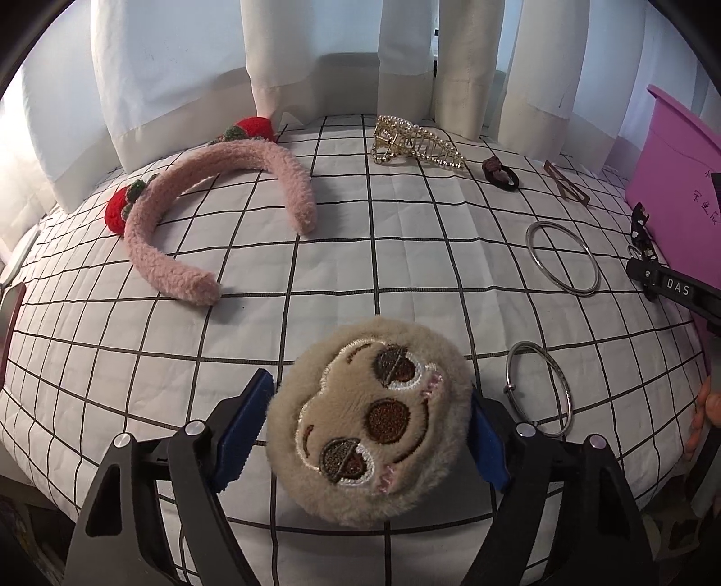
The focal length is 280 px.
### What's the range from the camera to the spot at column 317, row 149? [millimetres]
Approx. 236 mm

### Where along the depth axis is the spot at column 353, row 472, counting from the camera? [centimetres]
Approx. 6.8 cm

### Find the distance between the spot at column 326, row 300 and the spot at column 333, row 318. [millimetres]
Approx. 11 mm

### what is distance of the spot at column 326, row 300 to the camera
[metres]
Approx. 0.143 m

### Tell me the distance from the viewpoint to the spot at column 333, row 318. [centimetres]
Approx. 13.8 cm

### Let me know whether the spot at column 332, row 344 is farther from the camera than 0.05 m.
Yes

